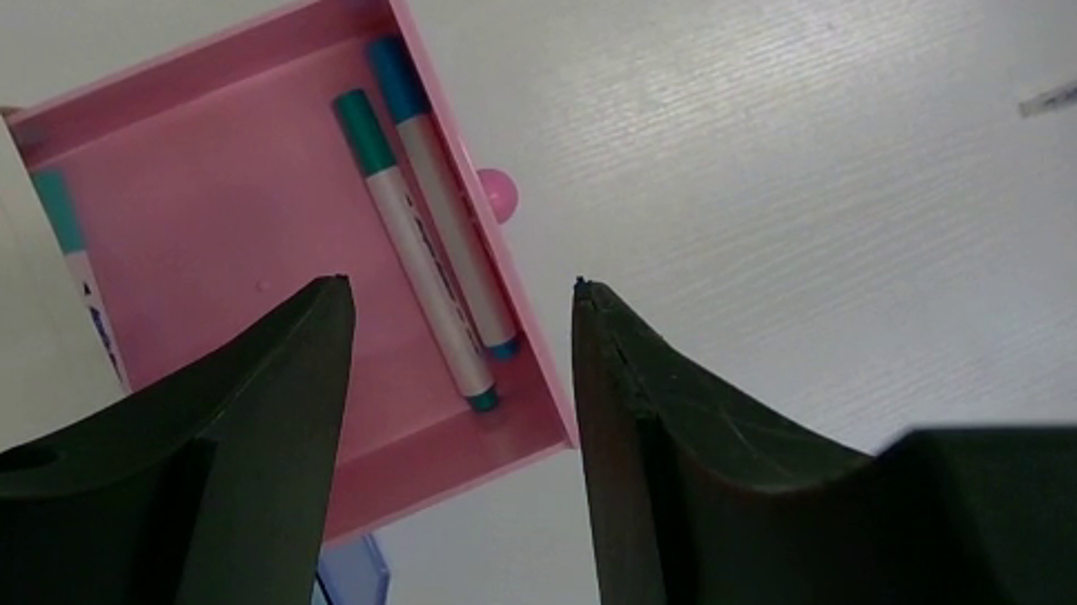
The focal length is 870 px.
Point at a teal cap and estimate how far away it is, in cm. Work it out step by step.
Position in the image: (354, 110)
Endpoints: (347, 95), (380, 170)
Span in the image = √((380 - 347)² + (170 - 95)²) = 82 px
Physical span ≈ 2.9 cm
Distance from the camera = focal length × physical span / span in the image = 870 × 2.9 / 82 = 30.8 cm
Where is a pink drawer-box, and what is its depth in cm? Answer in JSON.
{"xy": [205, 156], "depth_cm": 31.0}
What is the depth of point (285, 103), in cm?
31.1
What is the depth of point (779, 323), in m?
0.40
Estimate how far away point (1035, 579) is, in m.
0.03
